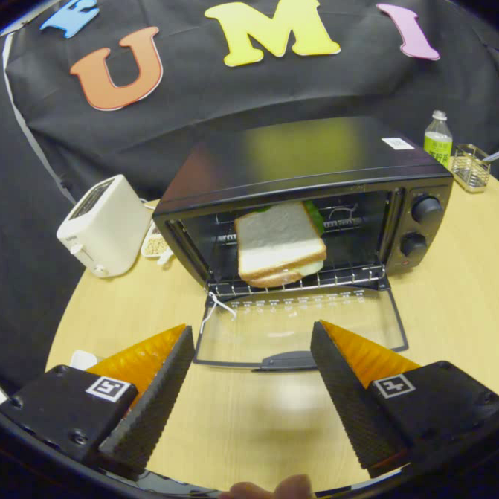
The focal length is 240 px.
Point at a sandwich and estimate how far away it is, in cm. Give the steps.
Position in the image: (280, 245)
Endpoints: (238, 251), (320, 238)
Apparent size = √((320 - 238)² + (251 - 238)²) = 83 px
Actual size ≈ 9.8 cm
Depth = focal length × actual size / apparent size = 240 × 9.8 / 83 = 28.3 cm
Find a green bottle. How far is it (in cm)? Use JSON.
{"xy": [436, 133], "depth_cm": 32.8}
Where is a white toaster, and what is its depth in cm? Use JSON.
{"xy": [102, 230], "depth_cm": 39.6}
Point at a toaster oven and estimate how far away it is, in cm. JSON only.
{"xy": [340, 163], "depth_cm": 23.0}
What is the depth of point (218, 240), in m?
0.384
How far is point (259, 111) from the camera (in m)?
0.592
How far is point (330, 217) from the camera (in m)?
0.380
